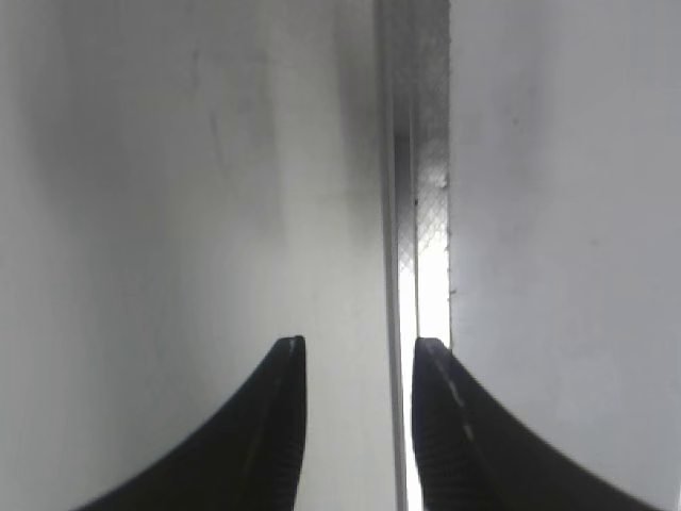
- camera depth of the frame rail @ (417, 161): 15 centimetres
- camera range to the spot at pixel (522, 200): 16 centimetres
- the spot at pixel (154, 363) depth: 17 centimetres
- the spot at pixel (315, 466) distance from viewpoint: 18 centimetres
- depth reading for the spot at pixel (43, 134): 15 centimetres
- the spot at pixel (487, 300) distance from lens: 17 centimetres
